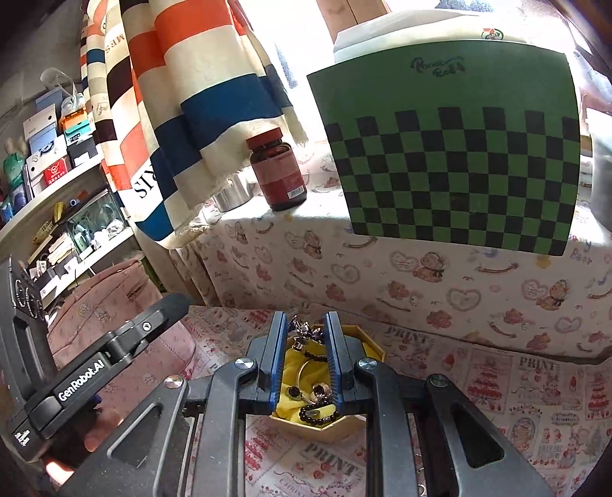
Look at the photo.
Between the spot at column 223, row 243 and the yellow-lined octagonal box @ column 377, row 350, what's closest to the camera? yellow-lined octagonal box @ column 377, row 350
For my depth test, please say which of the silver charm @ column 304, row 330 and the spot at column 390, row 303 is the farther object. spot at column 390, row 303
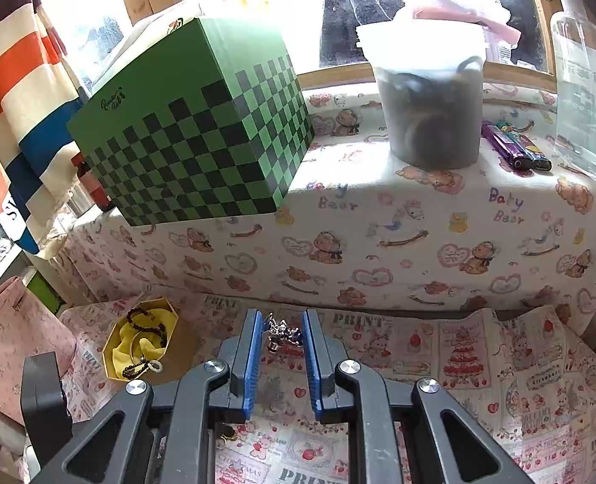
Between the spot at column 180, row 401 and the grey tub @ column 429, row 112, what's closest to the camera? spot at column 180, row 401
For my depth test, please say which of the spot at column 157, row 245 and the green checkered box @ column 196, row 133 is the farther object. spot at column 157, row 245
